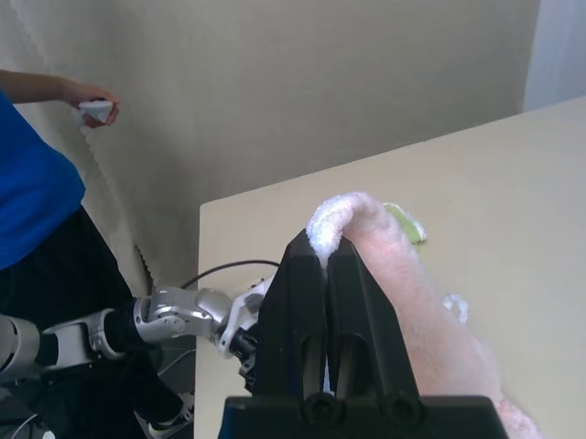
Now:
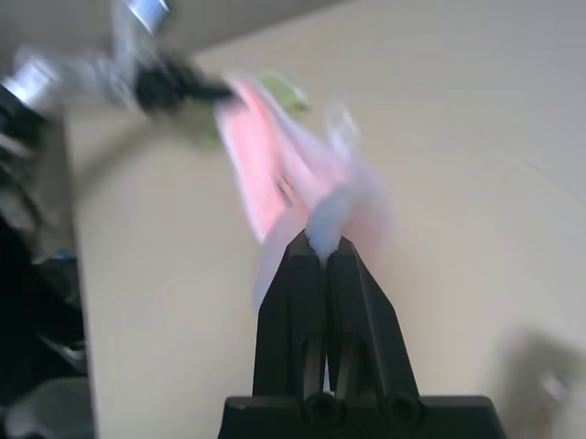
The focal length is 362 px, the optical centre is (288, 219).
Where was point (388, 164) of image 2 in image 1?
[519, 330]
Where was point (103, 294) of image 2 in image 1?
[204, 424]
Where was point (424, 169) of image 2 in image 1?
[567, 345]
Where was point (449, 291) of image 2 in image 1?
out of view
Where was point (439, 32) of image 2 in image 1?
[573, 179]
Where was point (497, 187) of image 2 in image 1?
out of view
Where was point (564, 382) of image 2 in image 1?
out of view
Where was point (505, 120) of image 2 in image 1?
out of view
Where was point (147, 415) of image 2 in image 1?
out of view
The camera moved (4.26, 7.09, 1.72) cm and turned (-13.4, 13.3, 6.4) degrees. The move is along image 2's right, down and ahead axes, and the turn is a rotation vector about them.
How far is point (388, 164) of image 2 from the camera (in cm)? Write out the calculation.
In image 1: (519, 330)
Lens distortion: small
Without the rotation = (519, 330) rotated by (13.4, -13.3, -6.4) degrees = (414, 217)
Parallax in y = 217 - 164 = 53 px
Pixels from centre = 217 - 219 = -2 px
Depth = (focal length * move down - pixels from centre * move ahead) / parallax = (362 * 7.09 - (-2) * 1.72) / 53 = (2566.58 - (-3.44)) / 53 = 2570.02 / 53 = 48.5 cm
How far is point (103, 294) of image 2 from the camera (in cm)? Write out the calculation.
In image 1: (204, 424)
Lens distortion: small
Without the rotation = (204, 424) rotated by (13.4, -13.3, -6.4) degrees = (142, 346)
Parallax in y = 346 - 294 = 52 px
Pixels from centre = 346 - 219 = 127 px
Depth = (focal length * move down - pixels from centre * move ahead) / parallax = (362 * 7.09 - 127 * 1.72) / 52 = (2566.58 - 218.44) / 52 = 2348.14 / 52 = 45.2 cm
